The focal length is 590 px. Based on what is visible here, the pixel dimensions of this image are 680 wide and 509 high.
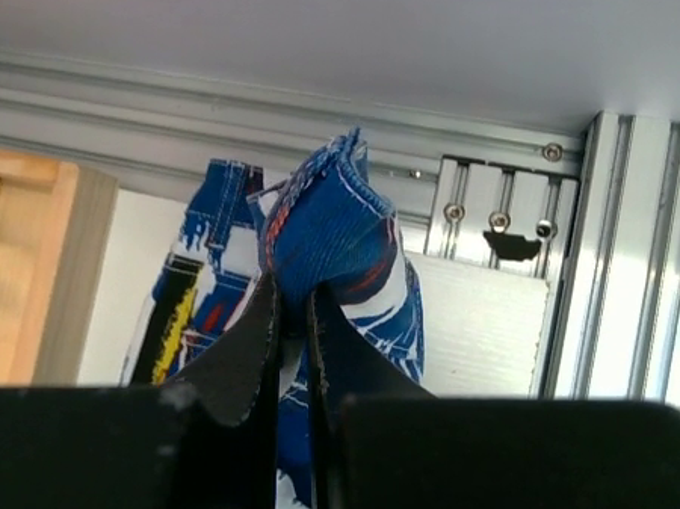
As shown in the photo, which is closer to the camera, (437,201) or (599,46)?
(599,46)

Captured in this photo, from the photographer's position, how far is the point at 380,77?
381mm

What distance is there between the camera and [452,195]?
15.74 inches

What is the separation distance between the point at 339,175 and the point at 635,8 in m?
0.190

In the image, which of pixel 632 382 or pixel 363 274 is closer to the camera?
pixel 363 274

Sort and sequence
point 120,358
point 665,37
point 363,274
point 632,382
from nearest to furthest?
1. point 363,274
2. point 665,37
3. point 632,382
4. point 120,358

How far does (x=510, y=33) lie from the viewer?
295 mm

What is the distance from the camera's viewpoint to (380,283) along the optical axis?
15.4 cm

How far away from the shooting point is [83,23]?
385 mm

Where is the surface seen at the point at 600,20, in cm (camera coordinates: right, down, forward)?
(11.8, -10.6, 26.7)

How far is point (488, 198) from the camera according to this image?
39.6 centimetres

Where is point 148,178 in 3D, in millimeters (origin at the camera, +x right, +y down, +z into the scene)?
(-143, -56, 431)

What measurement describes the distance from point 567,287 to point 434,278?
82 millimetres

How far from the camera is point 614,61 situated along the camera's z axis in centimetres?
30.3

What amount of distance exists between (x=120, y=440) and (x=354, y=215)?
10.8 centimetres

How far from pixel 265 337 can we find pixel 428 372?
0.287 meters

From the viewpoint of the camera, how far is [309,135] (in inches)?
16.69

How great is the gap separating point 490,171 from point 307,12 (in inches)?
6.45

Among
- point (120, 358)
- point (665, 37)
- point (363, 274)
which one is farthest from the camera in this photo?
point (120, 358)

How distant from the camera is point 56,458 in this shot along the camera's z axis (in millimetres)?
32

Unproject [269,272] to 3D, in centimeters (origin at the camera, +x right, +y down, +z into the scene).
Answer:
(-1.7, 0.4, 14.1)

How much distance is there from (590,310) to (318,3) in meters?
0.238

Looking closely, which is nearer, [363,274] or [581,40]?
[363,274]
